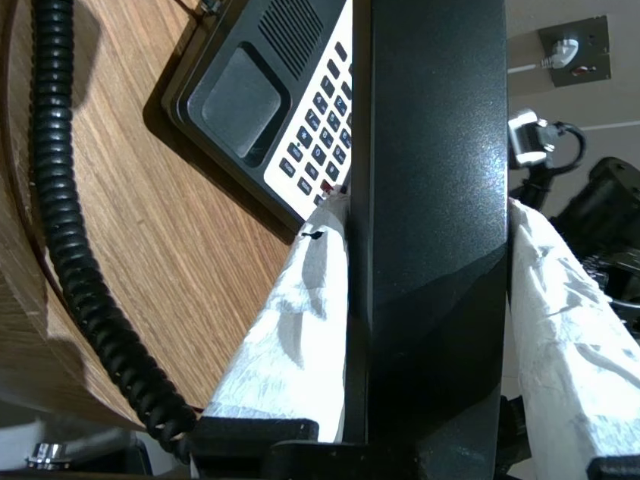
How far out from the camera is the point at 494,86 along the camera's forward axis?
9.3 cm

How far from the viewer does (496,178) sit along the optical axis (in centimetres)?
9.2

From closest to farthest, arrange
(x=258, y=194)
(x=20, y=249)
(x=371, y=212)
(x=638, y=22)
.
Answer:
(x=371, y=212)
(x=20, y=249)
(x=258, y=194)
(x=638, y=22)

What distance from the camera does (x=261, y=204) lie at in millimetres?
357

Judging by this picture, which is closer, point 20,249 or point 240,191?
point 20,249

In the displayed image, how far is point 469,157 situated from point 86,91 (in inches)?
9.09

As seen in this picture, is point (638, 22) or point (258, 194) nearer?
point (258, 194)

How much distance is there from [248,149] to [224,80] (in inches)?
1.64

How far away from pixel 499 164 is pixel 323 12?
0.30m

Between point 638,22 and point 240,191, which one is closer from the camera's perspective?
point 240,191

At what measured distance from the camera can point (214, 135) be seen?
28.6 centimetres

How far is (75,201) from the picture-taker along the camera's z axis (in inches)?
9.21

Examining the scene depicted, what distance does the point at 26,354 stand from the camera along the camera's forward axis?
0.828 ft

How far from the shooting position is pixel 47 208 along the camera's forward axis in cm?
22.9

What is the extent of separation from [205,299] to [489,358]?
0.862 feet

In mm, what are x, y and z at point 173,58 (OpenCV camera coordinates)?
(-82, -104, 294)

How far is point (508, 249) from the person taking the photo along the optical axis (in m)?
0.09

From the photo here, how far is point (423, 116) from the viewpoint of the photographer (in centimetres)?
9.3

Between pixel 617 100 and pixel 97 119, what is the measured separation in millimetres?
851

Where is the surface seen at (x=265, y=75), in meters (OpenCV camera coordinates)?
(-0.033, -0.102, 0.314)

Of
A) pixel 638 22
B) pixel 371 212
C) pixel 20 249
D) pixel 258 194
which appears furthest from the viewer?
pixel 638 22

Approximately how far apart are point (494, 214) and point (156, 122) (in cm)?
24.2

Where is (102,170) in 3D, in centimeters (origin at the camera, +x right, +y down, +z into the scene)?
(-11.2, -3.6, 27.4)
